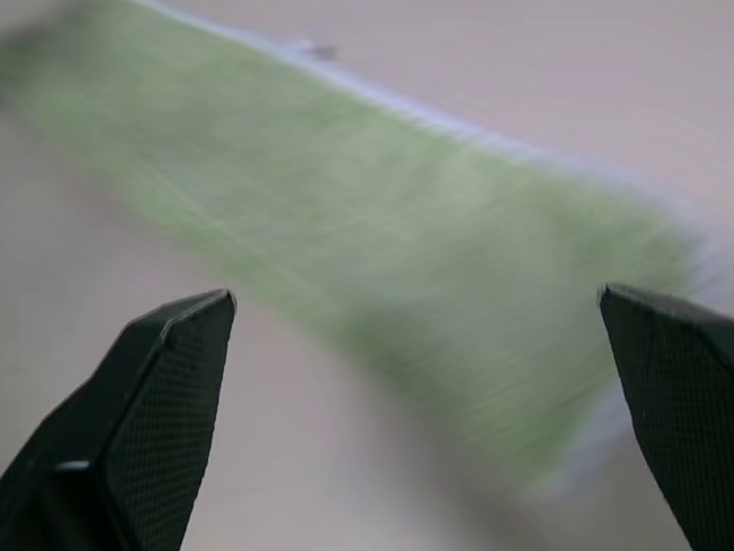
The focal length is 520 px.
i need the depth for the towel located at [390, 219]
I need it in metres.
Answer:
Its depth is about 0.195m.
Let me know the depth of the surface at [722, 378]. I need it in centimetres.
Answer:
It's roughly 6.5cm from the lens.
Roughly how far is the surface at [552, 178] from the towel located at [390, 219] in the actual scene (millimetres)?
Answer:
They're about 61mm apart.
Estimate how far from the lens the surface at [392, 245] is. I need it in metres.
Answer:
Roughly 0.189m from the viewpoint.
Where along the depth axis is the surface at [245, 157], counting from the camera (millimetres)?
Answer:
Approximately 237mm.
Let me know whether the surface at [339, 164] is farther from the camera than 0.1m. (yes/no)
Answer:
Yes.
